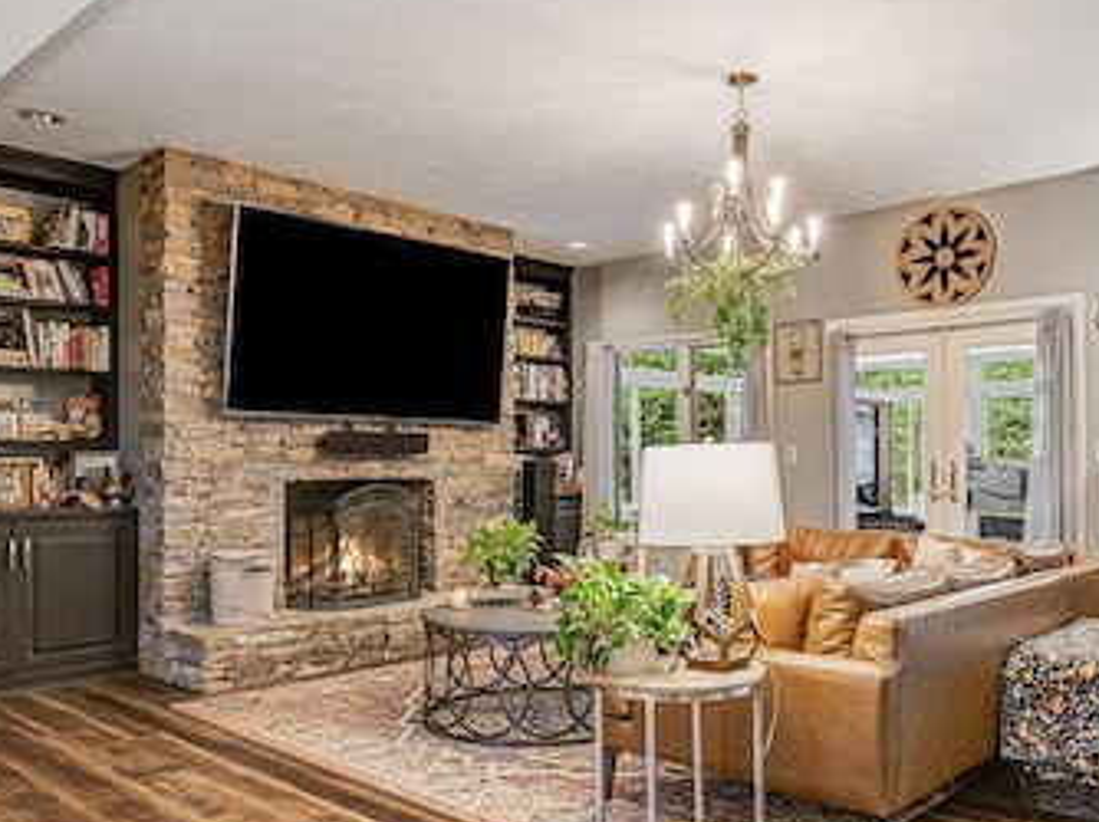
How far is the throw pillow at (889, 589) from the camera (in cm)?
328.9
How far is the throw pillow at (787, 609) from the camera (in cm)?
323.8
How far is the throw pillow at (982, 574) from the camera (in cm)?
368.6
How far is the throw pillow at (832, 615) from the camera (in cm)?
315.8
